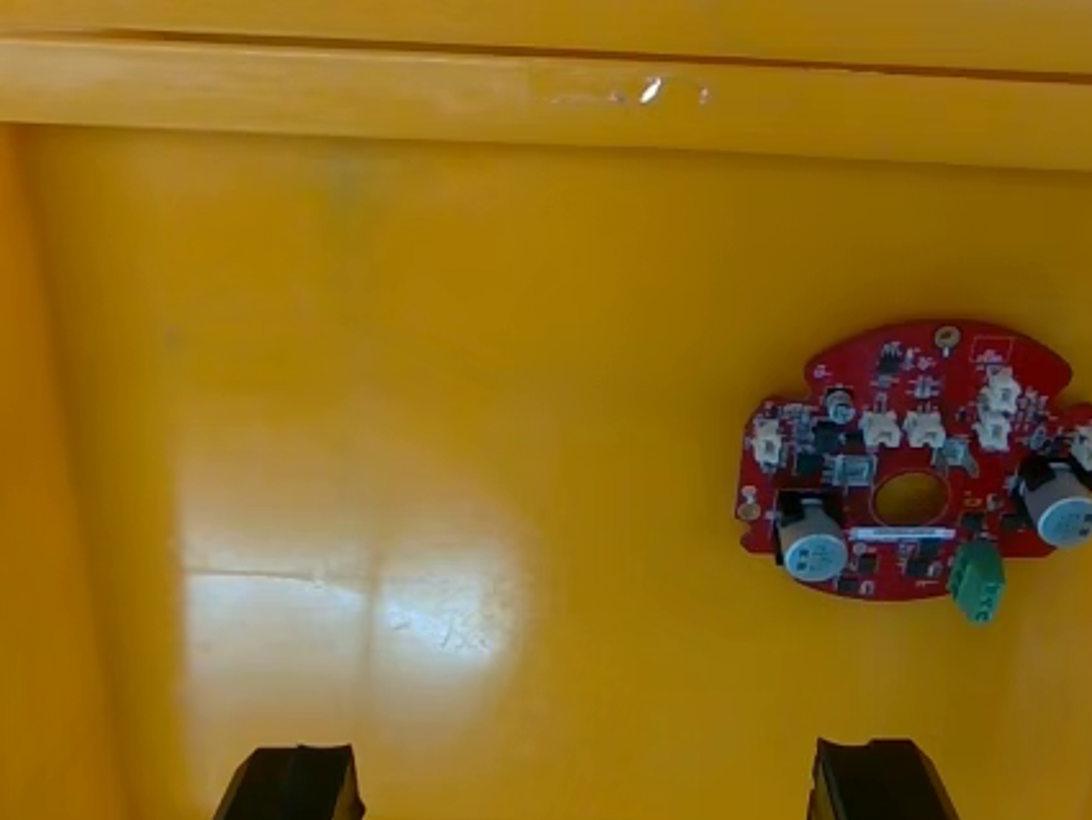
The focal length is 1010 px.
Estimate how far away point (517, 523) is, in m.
0.276
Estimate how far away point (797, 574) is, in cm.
25.7
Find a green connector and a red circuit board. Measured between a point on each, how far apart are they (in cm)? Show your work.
Green connector: pixel (977, 577), depth: about 26.6 cm
Red circuit board: pixel (951, 379), depth: about 24.6 cm
Offset in the image plane: about 5.6 cm
Depth offset = 26.6 - 24.6 = 2.0 cm
Straight-line distance = sqrt(offset in the image plane^2 + depth offset^2) = sqrt(5.6^2 + 2.0^2) = 5.9 cm
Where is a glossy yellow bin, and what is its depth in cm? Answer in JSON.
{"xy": [425, 70], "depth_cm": 17.2}
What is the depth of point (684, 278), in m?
0.251
